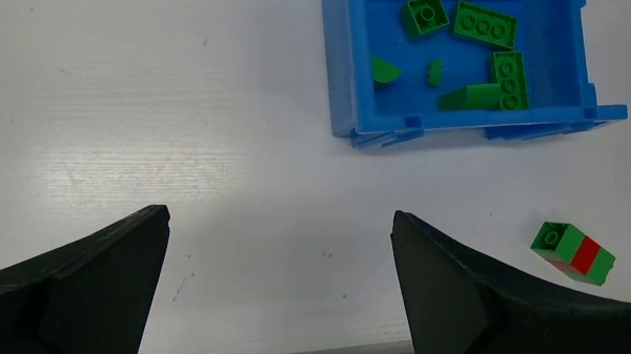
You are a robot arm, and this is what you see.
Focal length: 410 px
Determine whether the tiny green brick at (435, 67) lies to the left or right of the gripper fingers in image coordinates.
Right.
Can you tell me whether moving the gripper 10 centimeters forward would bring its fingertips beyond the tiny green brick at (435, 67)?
No.
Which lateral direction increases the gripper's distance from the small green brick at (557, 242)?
Left.
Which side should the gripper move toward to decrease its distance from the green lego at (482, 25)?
Right.
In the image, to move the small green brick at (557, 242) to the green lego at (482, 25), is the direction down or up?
Up.
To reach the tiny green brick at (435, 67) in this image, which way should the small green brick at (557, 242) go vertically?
Up.
